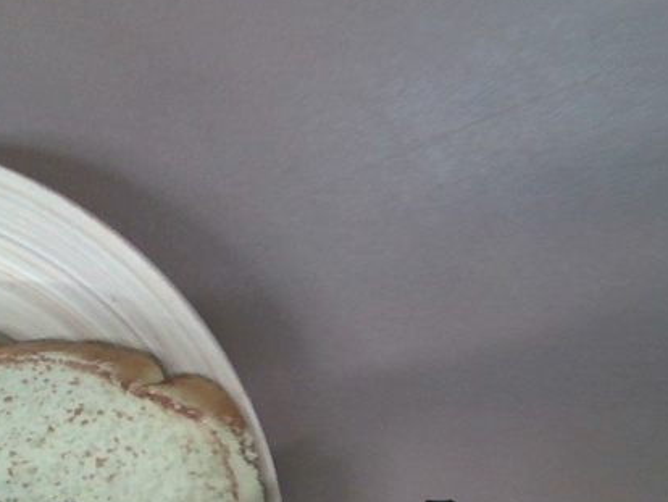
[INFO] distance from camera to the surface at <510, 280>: 25.3 cm
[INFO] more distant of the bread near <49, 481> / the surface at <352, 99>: the surface at <352, 99>
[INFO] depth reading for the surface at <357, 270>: 24.6 cm
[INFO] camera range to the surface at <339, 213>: 24.5 cm
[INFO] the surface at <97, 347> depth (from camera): 19.7 cm
